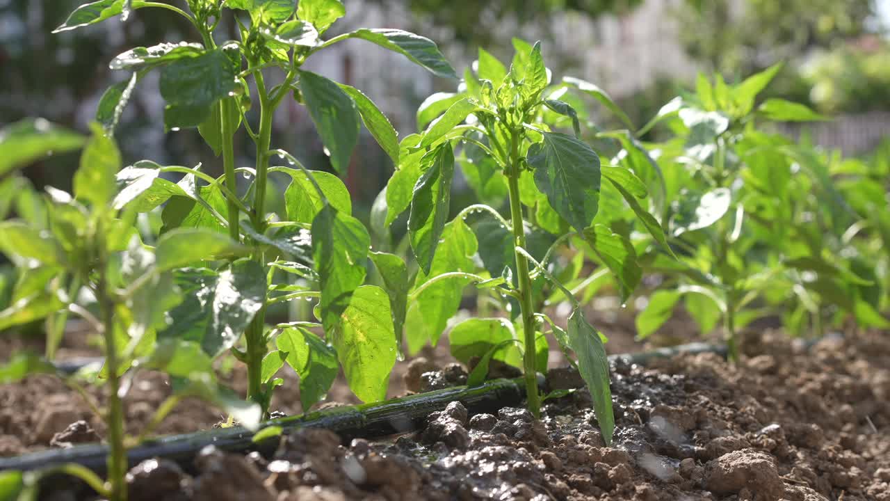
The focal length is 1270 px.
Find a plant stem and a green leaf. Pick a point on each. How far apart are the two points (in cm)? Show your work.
Plant stem: at (257, 218), depth: about 87.3 cm
Green leaf: at (594, 370), depth: about 88.5 cm
Difference across the image: about 25.6 cm
Depth difference = 88.5 - 87.3 = 1.2 cm
Distance = sqrt(difference across the image^2 + depth difference^2) = sqrt(25.6^2 + 1.2^2) = 25.6 cm
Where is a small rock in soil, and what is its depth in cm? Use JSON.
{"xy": [744, 474], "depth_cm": 89.0}
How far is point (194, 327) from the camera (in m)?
0.767
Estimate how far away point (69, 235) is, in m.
0.730
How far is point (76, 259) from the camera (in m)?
0.734
